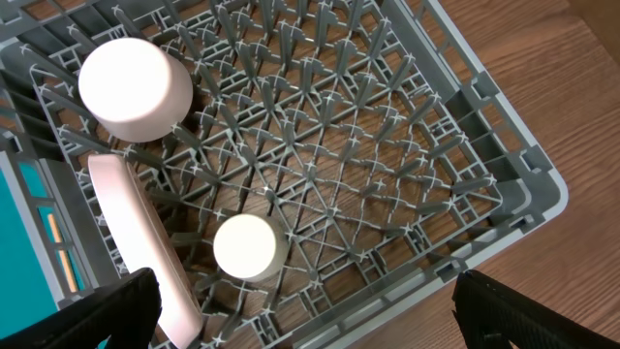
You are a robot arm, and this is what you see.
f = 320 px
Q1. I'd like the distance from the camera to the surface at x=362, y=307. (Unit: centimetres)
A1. 33.5cm.

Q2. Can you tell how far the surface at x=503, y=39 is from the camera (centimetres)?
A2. 45.8cm.

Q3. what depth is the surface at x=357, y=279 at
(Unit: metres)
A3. 0.384m.

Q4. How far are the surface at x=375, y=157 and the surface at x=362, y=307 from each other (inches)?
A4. 7.2in.

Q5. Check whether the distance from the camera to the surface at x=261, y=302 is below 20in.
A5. Yes.

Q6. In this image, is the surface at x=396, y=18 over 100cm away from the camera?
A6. No.

